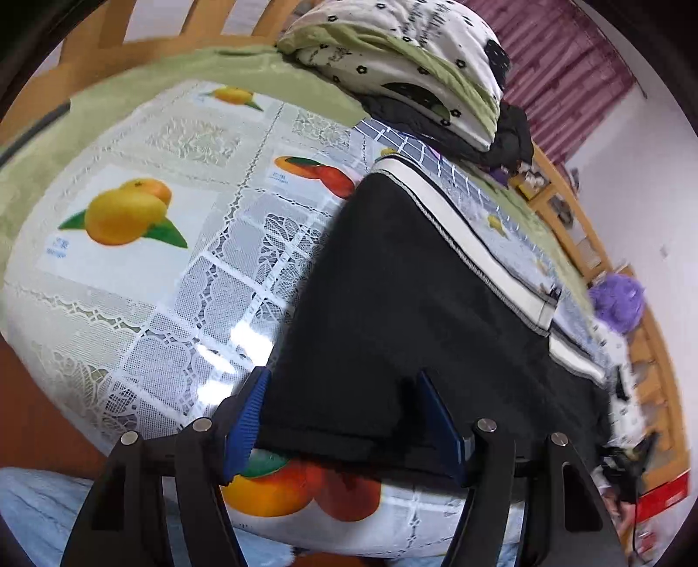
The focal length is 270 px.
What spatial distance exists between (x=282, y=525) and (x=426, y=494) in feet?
0.283

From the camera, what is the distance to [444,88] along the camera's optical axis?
438 millimetres

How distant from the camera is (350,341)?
138mm

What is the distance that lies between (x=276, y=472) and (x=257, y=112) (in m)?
0.336

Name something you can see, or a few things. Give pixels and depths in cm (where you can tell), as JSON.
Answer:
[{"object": "black pants", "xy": [415, 305], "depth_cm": 17.2}, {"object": "glossy lace-patterned fruit-print cloth", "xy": [152, 283]}]

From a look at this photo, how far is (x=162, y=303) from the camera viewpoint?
104 mm

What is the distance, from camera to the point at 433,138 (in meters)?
0.519

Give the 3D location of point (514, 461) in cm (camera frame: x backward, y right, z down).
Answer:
(-5.5, 4.8, 4.5)

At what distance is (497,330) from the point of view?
195 millimetres

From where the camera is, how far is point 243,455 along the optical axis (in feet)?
0.248

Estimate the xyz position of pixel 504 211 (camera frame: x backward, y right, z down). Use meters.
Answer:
(-0.628, 0.451, -0.257)

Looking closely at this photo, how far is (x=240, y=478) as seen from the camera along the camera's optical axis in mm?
92

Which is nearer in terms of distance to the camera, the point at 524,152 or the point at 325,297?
the point at 325,297

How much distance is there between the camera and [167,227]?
122mm

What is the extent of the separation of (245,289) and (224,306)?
0.61 inches

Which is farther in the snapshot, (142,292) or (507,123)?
(507,123)

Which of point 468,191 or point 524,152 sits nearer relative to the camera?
point 468,191

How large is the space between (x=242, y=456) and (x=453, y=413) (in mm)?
73
